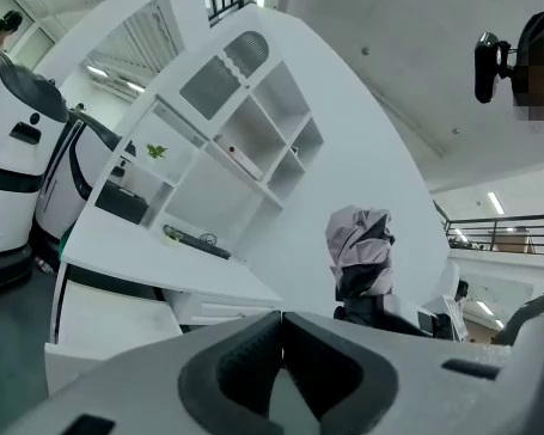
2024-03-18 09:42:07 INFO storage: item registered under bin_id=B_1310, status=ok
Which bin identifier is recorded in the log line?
B_1310
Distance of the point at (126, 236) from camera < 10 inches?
no
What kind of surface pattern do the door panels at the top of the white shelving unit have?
The grey door panels have a fine, mesh-like pattern.
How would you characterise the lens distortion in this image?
The image has strong wide-angle distortion, with straight edges appearing curved.
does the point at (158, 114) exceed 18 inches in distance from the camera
yes
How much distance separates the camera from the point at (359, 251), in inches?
around 7.6 inches
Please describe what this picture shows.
A tilted, wide-angle view from a gripper shows a white desk with built-in shelves, white and black robot-like machines on the left, and a railed upper level on the right.
